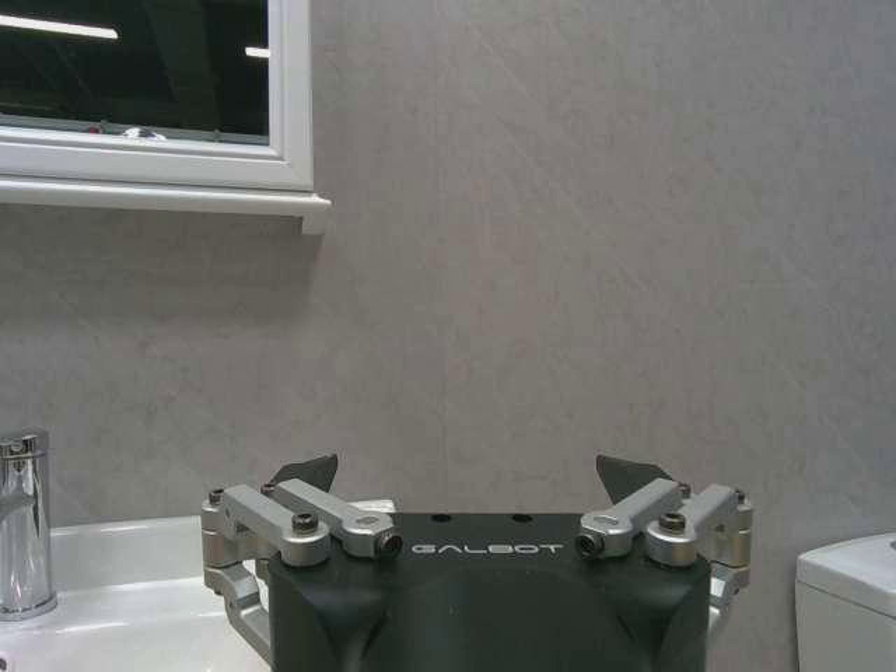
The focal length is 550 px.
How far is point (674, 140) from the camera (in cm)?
90.0
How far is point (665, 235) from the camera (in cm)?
88.6
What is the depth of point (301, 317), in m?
0.726
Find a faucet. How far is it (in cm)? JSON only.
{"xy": [25, 573], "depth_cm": 56.0}
